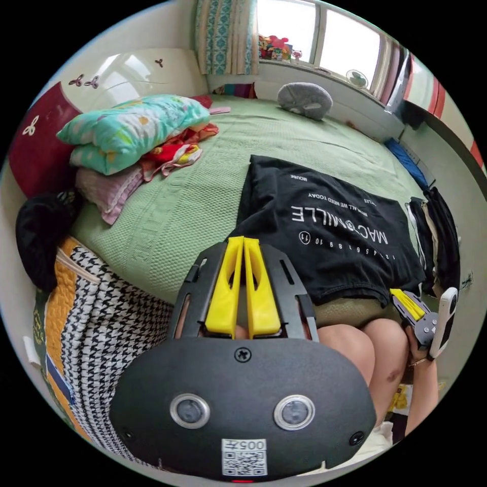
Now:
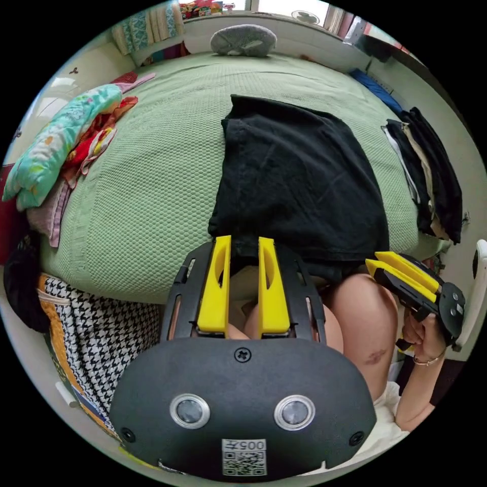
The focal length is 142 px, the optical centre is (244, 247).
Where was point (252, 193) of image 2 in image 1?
[320, 249]
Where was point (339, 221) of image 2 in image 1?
[368, 279]
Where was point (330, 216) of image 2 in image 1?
[363, 274]
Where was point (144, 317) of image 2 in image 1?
[160, 326]
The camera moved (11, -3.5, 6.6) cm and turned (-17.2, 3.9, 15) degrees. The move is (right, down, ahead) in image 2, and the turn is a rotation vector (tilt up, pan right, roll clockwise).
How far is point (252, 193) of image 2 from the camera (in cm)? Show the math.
In image 1: (320, 249)
Lens distortion: too large to triangulate
Depth ≈ 19.3 cm
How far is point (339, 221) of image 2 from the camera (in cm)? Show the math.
In image 1: (368, 279)
Lens distortion: too large to triangulate
Depth ≈ 18.9 cm
